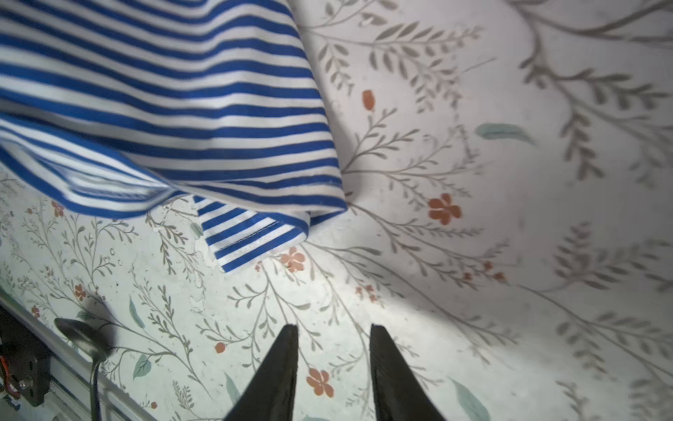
Input: Which side would I find the striped cloth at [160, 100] on relative to my fingers, left or right?
Output: left
Input: Along the approach direction, how far is the striped cloth past the fingertips? I need it in inches. Say it as you would aloud.
Output: three inches
Input: As viewed from the wrist camera, by how much is the striped cloth above or below the gripper's line? I need it in inches. Say it as you would aloud.
Output: three inches up
